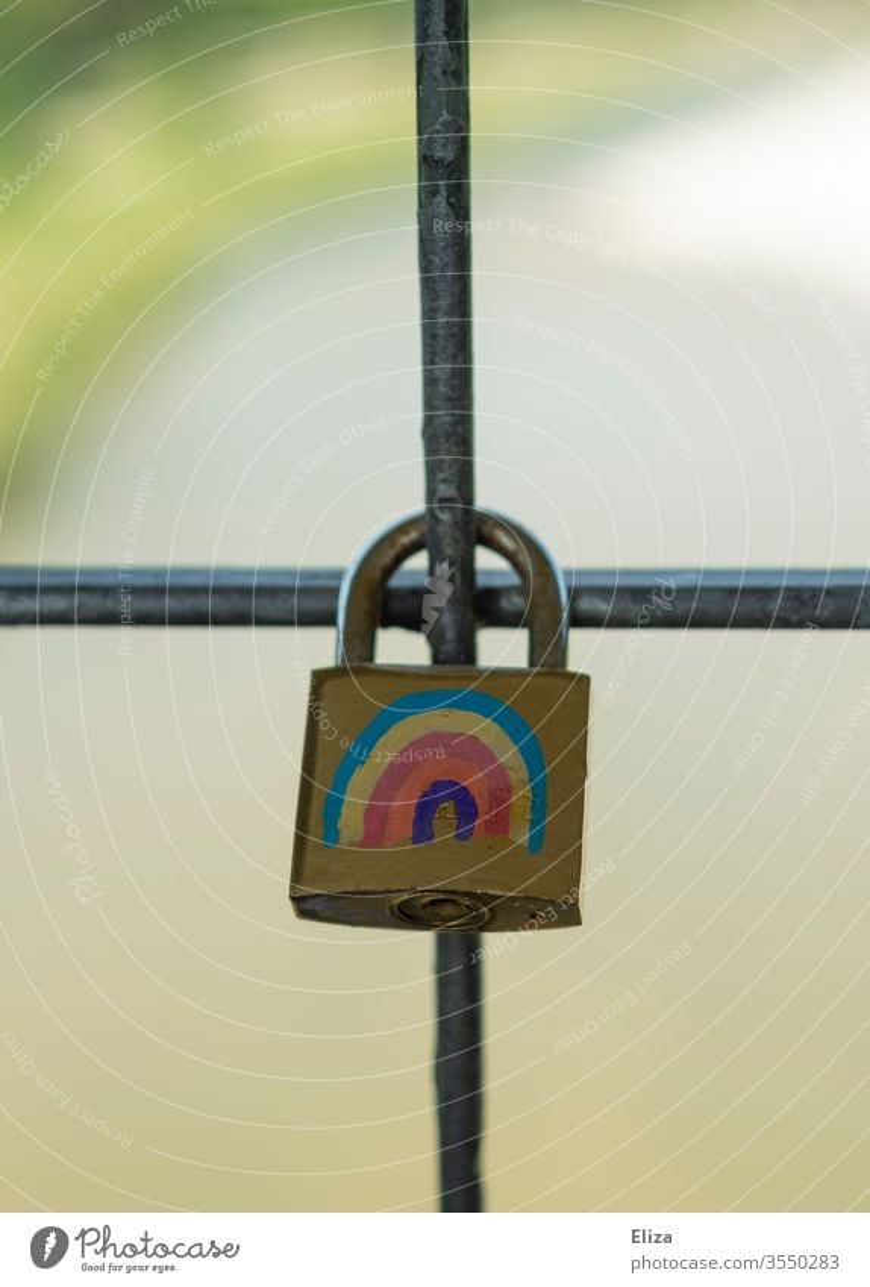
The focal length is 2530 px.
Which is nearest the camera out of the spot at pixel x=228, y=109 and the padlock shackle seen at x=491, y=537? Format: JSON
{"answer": "padlock shackle seen at x=491, y=537"}
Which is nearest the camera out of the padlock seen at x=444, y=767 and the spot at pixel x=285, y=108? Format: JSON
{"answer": "padlock seen at x=444, y=767"}
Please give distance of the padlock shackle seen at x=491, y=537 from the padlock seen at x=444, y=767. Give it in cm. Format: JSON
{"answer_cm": 3.4}
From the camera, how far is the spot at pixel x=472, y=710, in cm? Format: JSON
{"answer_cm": 35.7}
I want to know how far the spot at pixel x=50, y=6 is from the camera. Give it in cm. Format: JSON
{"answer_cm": 43.4}
